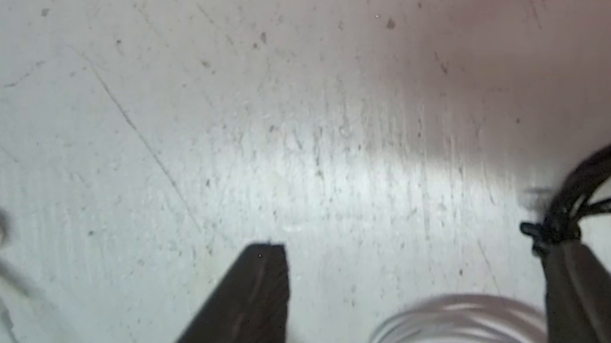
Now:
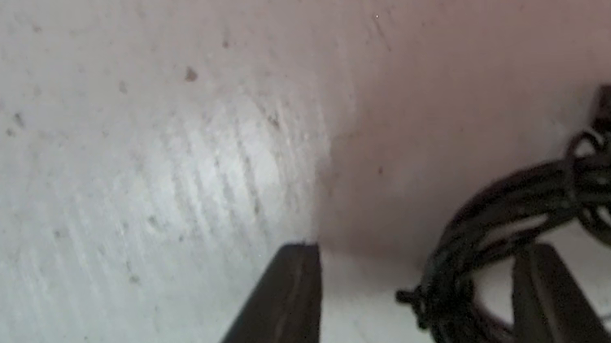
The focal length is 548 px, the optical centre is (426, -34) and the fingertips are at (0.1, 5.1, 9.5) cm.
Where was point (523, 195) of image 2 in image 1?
out of view
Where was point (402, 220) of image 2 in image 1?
[532, 163]
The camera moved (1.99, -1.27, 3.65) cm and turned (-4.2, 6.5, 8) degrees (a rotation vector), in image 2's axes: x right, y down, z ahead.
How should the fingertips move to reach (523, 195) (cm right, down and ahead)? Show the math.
In image 1: out of view, so can't triangulate
Depth by eye ≈ 9.7 cm
Right of the camera ≈ 1.7 cm
Down from the camera ≈ 3.8 cm
Offset = (right, down, depth) - fingertips = (1.7, 3.8, 9.7) - (0.1, 5.1, 9.5) = (1.6, -1.3, 0.2) cm
Would the fingertips close on that exact spot? maybe
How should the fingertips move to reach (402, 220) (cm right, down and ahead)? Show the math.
In image 1: (532, 163)
Lens distortion: small
Corrected for the turn = (532, 163) rotated by (4.2, -6.5, -8) degrees = (490, 104)
Disparity in y = 104 - 220 = -116 px
Pixels from centre = 104 - (-34) = 138 px
Depth = (focal length · move down - pixels from centre · move ahead) / disparity = (548 · (-1.27) - 138 · 3.65) / (-116) = (-695.96 - 503.7) / (-116) = -1199.66 / (-116) = 10.3 cm
Right of the camera ≈ -0.4 cm
Down from the camera ≈ 4.5 cm
Offset = (right, down, depth) - fingertips = (-0.4, 4.5, 10.3) - (0.1, 5.1, 9.5) = (-0.5, -0.6, 0.8) cm
Would the fingertips close on that exact spot? maybe
